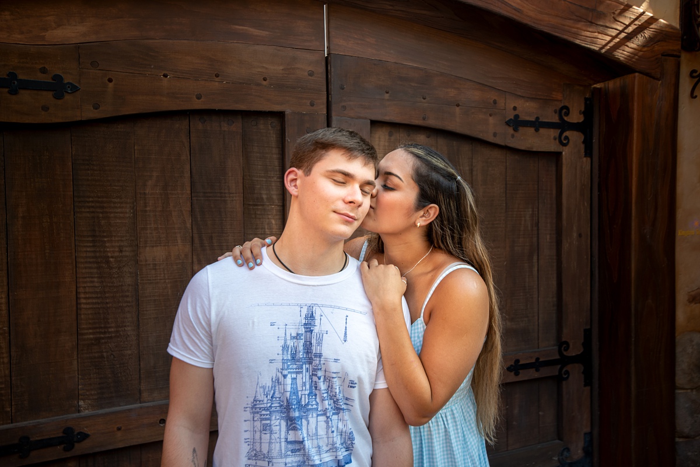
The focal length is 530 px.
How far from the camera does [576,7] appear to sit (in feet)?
8.12

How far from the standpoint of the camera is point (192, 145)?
1.96 metres

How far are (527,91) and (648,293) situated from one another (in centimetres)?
118

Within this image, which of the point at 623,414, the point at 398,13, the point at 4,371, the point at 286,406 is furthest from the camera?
the point at 623,414

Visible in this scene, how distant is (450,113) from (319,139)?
48.3 inches

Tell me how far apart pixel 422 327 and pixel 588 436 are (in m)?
1.77

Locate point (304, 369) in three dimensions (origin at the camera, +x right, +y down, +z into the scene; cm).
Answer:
(-11, 32, 127)

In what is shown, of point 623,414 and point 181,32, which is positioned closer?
point 181,32

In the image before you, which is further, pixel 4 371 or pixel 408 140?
pixel 408 140

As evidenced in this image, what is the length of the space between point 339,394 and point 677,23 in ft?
8.79

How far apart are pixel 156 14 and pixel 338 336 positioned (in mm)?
1316

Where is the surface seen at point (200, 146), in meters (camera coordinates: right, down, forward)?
(-0.55, -0.32, 1.97)

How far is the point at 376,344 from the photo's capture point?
53.8 inches

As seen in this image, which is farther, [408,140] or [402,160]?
[408,140]

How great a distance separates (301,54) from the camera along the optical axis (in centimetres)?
209

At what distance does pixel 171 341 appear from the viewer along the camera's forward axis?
1.28m

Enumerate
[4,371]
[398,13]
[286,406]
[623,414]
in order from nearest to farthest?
[286,406] → [4,371] → [398,13] → [623,414]

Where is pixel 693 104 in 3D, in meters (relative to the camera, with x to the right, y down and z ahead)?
(1.79, -0.67, 2.77)

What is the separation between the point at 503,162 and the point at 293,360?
5.71ft

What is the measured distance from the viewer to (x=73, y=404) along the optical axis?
1.79 metres

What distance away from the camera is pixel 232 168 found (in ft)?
6.62

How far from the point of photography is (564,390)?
9.07 feet

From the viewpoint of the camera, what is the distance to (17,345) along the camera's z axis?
1700 mm
